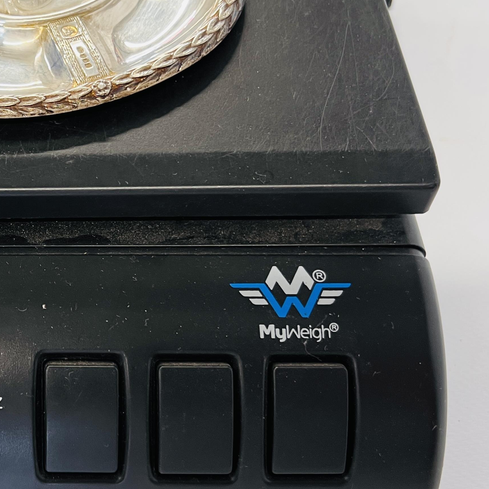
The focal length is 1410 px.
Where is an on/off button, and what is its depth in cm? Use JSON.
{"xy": [81, 416], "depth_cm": 37.0}
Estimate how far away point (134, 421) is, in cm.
37.1
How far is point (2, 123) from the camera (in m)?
0.389
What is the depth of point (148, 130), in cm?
38.5
